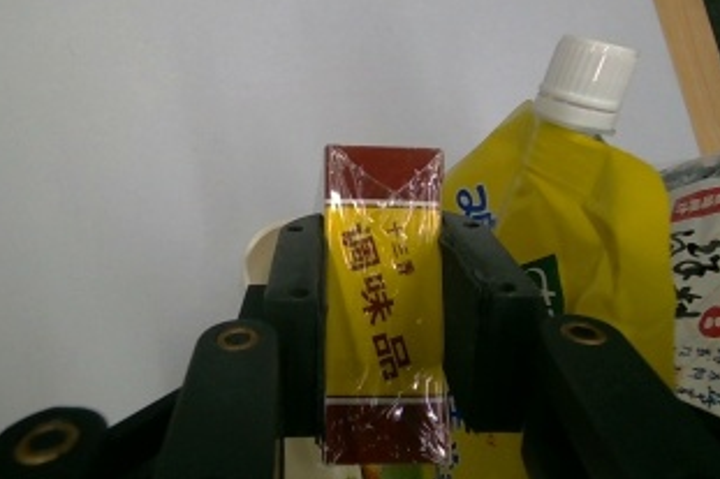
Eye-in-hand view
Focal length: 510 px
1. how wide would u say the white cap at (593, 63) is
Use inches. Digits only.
0.7
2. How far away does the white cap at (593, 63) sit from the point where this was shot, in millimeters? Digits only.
121
